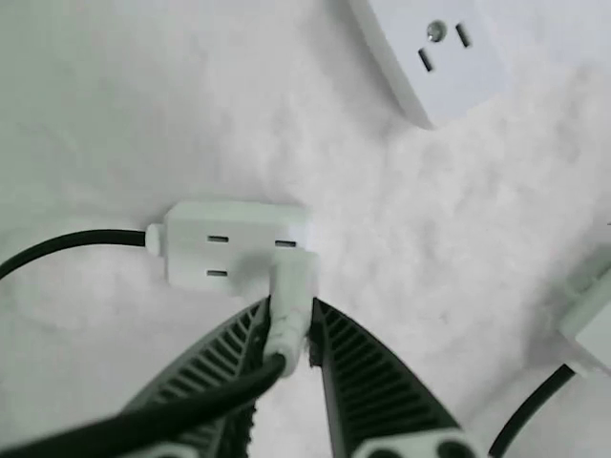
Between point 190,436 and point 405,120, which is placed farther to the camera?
point 405,120

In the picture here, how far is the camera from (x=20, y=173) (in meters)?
0.152

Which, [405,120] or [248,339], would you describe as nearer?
[248,339]

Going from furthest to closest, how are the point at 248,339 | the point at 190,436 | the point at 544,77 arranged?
the point at 544,77, the point at 248,339, the point at 190,436

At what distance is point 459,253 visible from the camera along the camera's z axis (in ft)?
0.532

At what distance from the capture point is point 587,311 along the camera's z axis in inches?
6.35

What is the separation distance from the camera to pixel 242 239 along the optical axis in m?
0.153

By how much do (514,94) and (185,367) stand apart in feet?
0.430

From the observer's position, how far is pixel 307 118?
0.146m

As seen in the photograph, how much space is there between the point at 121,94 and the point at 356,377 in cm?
11.6

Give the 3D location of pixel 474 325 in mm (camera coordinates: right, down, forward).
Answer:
(67, 38, 172)

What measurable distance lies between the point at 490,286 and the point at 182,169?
12.3 cm

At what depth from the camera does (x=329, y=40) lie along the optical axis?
13.8 centimetres

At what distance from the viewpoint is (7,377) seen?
18.0 cm

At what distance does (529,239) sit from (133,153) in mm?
146

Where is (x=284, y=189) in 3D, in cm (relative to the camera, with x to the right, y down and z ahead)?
(-0.8, -1.5, 15.4)

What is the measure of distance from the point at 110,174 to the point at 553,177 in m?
0.156

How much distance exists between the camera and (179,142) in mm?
148

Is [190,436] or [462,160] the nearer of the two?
[190,436]

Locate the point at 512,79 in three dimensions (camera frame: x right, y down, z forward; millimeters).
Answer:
(68, -50, 142)

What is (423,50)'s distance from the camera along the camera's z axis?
12.9 cm

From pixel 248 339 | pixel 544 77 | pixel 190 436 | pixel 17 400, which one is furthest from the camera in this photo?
pixel 17 400

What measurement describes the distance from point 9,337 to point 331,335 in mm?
140
